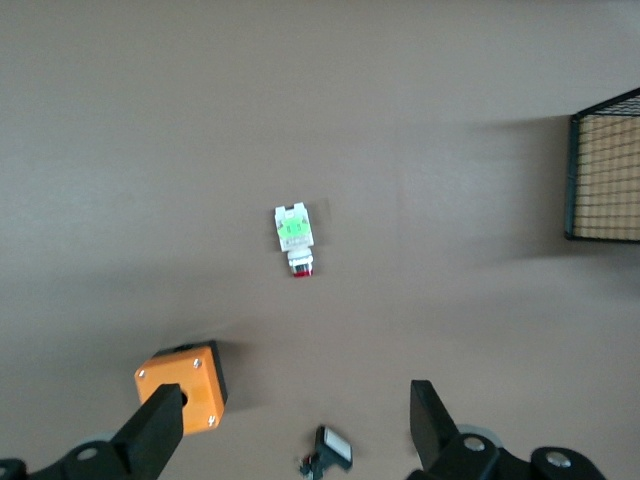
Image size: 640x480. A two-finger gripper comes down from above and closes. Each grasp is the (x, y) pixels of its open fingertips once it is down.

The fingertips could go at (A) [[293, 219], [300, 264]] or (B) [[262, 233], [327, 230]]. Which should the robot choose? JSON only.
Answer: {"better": "B", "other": "too_narrow"}

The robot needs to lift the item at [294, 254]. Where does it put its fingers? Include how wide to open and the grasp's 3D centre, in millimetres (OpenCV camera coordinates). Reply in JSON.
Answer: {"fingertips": [[272, 246], [320, 235]], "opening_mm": 57, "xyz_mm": [-31, -4, 451]}

